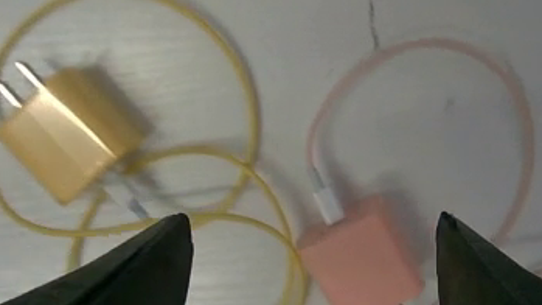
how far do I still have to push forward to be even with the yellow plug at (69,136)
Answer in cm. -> 8
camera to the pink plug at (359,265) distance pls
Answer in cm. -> 26
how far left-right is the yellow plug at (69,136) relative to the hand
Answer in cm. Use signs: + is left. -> +10
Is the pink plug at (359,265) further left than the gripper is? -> no
